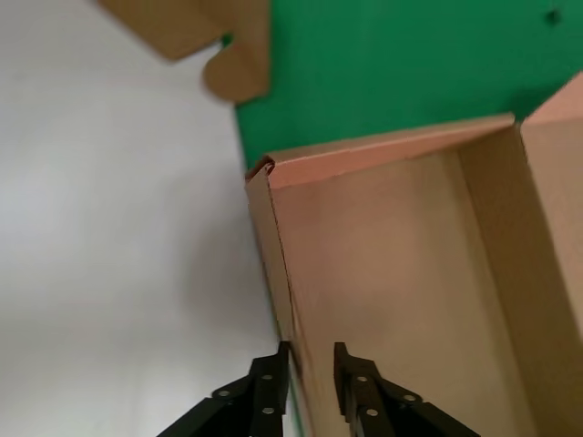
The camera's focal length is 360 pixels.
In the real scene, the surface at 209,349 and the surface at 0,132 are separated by 0.195 meters, point to point.
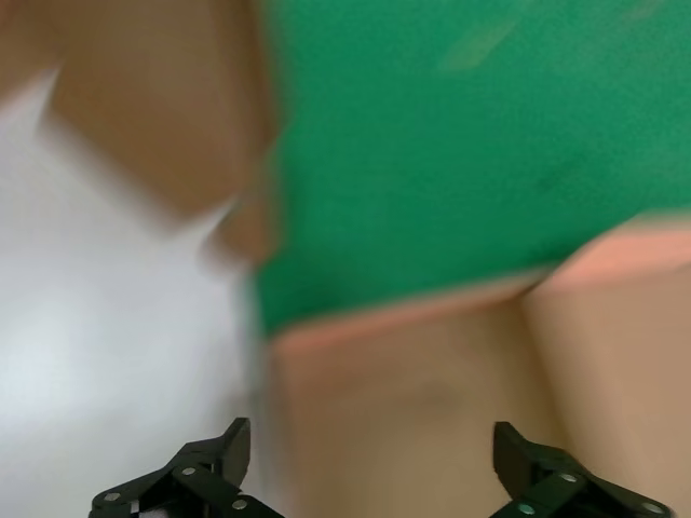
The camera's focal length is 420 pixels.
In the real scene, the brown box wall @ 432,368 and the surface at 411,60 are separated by 0.250 meters, point to point.
